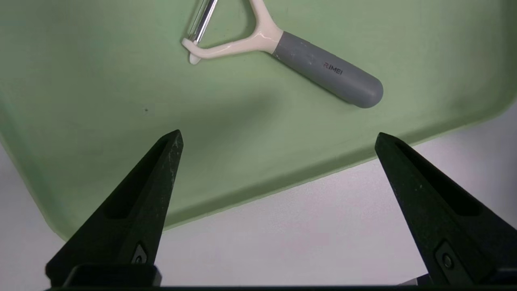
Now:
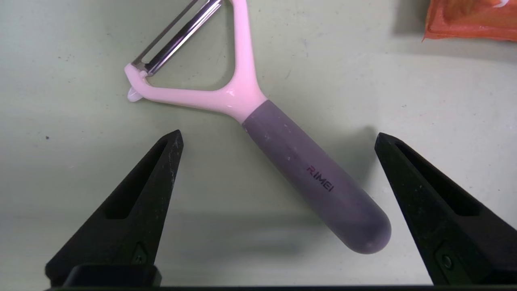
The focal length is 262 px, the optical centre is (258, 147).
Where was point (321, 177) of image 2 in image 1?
[333, 67]
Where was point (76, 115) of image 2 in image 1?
[160, 86]
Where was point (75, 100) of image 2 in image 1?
[155, 77]
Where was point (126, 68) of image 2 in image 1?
[183, 42]
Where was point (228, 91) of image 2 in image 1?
[258, 34]
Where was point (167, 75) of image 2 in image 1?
[208, 38]
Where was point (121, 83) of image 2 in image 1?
[181, 54]
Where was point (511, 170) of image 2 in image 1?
[445, 26]
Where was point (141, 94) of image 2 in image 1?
[199, 56]
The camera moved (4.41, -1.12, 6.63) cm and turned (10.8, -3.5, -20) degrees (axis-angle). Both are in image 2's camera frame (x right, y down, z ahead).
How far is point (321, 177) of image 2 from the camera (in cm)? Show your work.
Match in image 1: (333, 67)
Lens distortion: small
Corrected for the turn = (333, 67) rotated by (-10.8, 3.5, 20) degrees = (362, 149)
Parallax in x = 362 − 321 = 41 px
Pixels from centre = 362 − 258 = 104 px
Depth = (focal length × move right − pixels from centre × move ahead) / parallax = (262 × 4.41 − 104 × 6.63) / 41 = (1155.42 − 689.52) / 41 = 465.9 / 41 = 11.4 cm
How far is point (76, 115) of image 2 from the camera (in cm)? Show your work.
Match in image 1: (160, 86)
Lens distortion: small
Corrected for the turn = (160, 86) rotated by (-10.8, 3.5, 20) degrees = (198, 111)
Parallax in x = 198 − 76 = 122 px
Pixels from centre = 198 − 258 = -60 px
Depth = (focal length × move right − pixels from centre × move ahead) / parallax = (262 × 4.41 − (-60) × 6.63) / 122 = (1155.42 − (-397.8)) / 122 = 1553.22 / 122 = 12.7 cm
